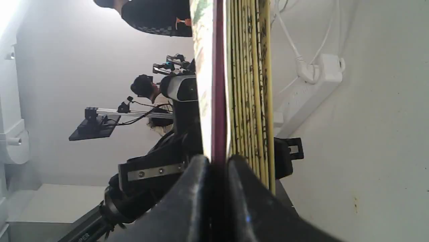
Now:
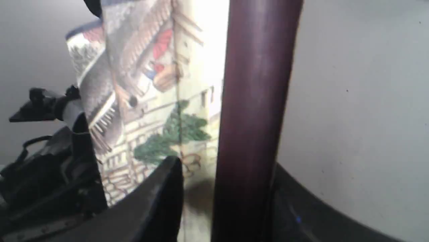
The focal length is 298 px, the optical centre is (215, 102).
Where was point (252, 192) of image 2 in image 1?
moved
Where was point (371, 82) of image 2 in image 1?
out of view
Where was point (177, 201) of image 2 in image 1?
on the gripper
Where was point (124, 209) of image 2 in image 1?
on the gripper
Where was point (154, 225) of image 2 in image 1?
on the gripper
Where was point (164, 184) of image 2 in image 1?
on the gripper
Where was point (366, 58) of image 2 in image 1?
out of view
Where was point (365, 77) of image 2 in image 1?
out of view
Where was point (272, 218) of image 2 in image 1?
on the gripper
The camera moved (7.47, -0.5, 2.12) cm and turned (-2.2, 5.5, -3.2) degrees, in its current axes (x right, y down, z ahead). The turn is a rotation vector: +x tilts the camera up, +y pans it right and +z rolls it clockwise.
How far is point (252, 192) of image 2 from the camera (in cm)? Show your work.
Same point in image 1: it moved, so can't triangulate
Depth ≈ 8.9 cm
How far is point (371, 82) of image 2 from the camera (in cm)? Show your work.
Same point in image 1: out of view, so can't triangulate
Depth ≈ 27.6 cm
